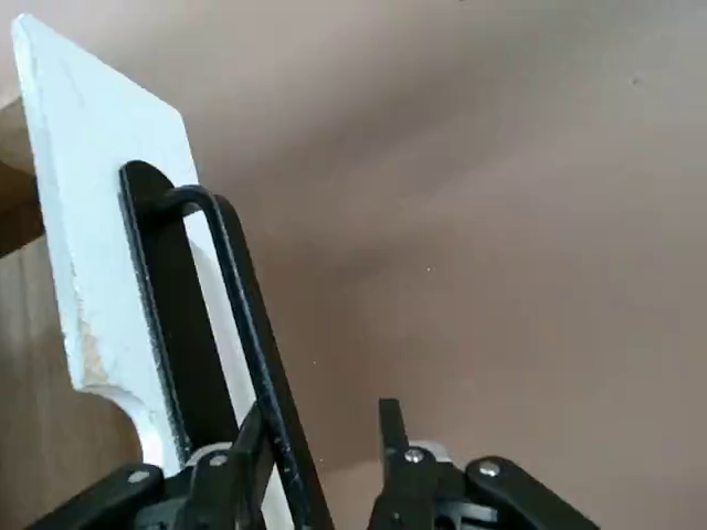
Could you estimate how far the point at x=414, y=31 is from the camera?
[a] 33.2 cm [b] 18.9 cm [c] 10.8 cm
[a] 33.2 cm
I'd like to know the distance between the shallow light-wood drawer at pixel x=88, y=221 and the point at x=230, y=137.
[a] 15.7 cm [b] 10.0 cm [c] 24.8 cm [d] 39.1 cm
[c] 24.8 cm
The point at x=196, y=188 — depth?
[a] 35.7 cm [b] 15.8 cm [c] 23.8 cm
[b] 15.8 cm
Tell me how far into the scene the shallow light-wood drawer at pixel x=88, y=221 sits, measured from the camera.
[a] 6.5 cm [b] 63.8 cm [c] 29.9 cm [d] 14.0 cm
[d] 14.0 cm
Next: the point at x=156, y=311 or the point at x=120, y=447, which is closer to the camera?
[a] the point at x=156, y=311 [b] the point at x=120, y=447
[a] the point at x=156, y=311
